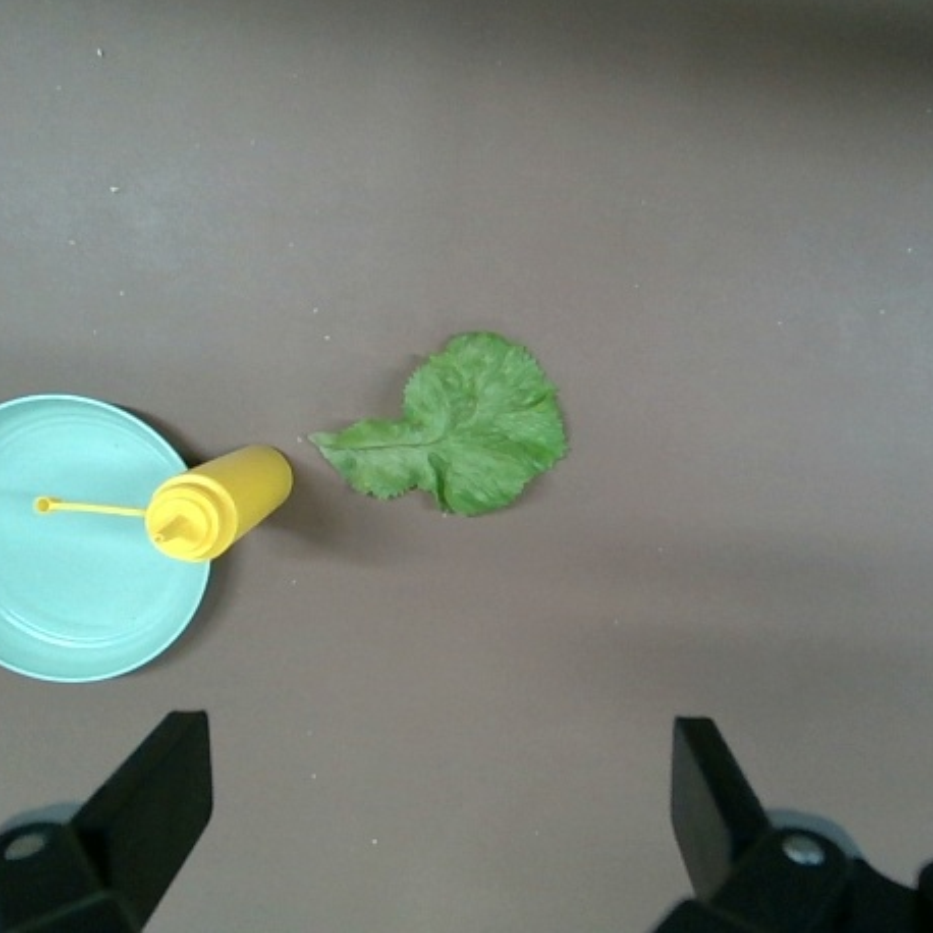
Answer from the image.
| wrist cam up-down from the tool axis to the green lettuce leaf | up: 28 mm |
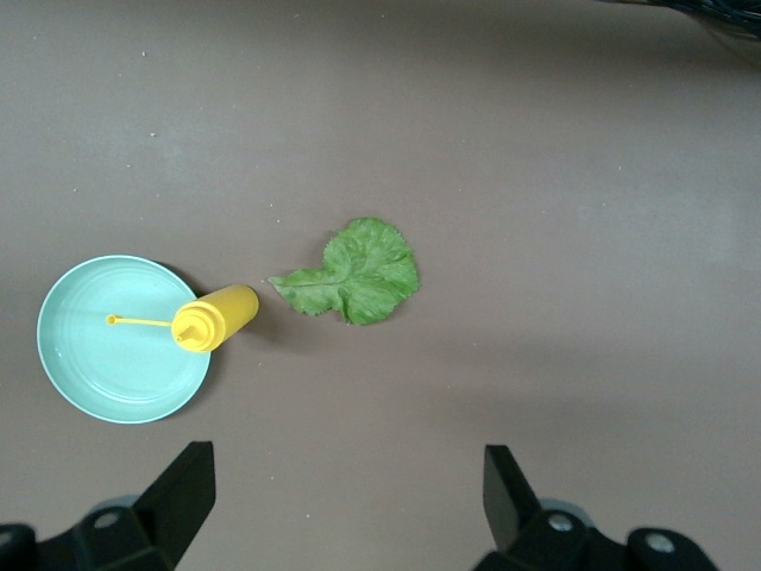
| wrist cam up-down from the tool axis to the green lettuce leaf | up: 29 mm |
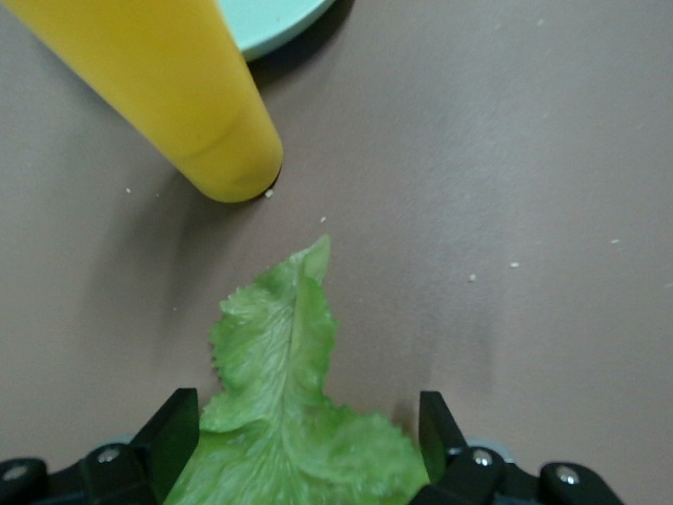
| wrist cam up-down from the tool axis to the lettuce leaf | down: 6 mm |
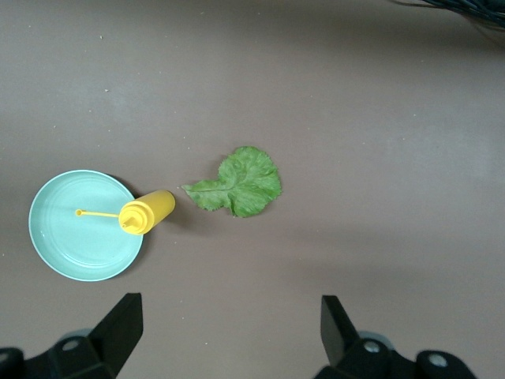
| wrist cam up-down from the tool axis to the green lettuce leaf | up: 28 mm |
